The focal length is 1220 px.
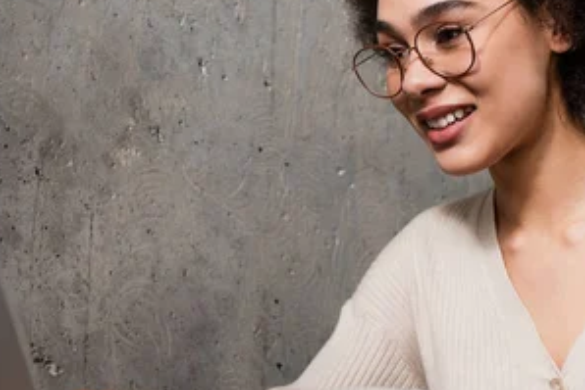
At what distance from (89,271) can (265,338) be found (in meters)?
0.34

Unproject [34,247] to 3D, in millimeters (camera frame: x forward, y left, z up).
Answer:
(1548, 326, -67)

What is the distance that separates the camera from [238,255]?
1.81 meters

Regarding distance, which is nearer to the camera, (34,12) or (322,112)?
(34,12)

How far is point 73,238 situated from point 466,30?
1.88 feet

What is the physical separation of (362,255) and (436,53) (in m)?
0.62

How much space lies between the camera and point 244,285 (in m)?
1.82

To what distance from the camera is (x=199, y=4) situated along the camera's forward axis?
1779 millimetres

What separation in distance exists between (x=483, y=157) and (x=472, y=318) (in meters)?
0.22

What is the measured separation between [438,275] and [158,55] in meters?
0.50

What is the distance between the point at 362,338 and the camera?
1.61 meters

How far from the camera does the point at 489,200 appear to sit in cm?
170

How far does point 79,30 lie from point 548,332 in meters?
0.72

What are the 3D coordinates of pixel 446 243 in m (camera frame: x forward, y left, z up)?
(1.65, -0.21, -0.07)

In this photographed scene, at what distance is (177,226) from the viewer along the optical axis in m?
1.72

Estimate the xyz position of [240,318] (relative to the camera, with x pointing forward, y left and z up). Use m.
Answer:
(1.81, 0.08, -0.18)

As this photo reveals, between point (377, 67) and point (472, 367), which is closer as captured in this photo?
point (472, 367)

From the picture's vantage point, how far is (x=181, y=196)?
173 cm

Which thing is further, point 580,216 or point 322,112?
point 322,112

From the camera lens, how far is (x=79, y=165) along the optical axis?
63.3 inches

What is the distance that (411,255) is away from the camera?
5.46ft
